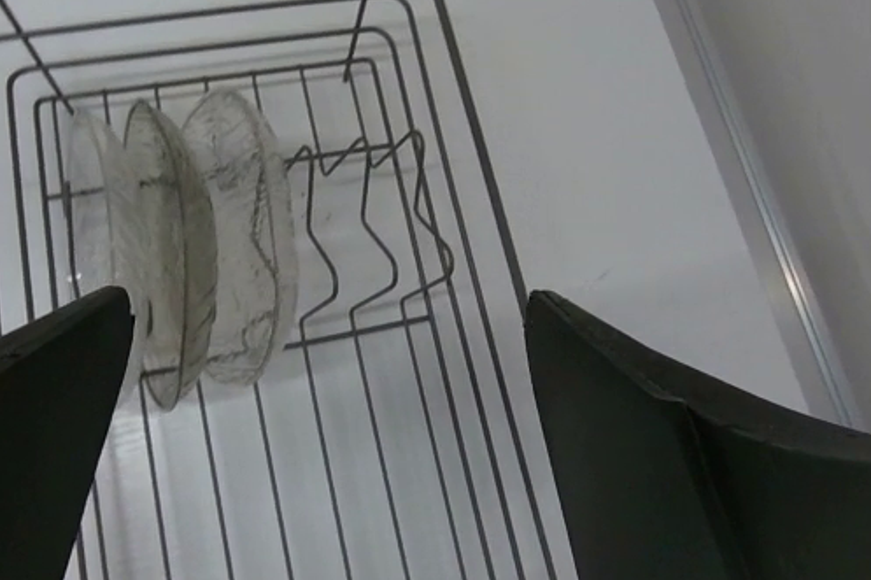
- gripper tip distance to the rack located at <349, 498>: 27.4 cm
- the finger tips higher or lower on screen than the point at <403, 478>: higher
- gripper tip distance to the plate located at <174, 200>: 16.0 cm
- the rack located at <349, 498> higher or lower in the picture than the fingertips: lower
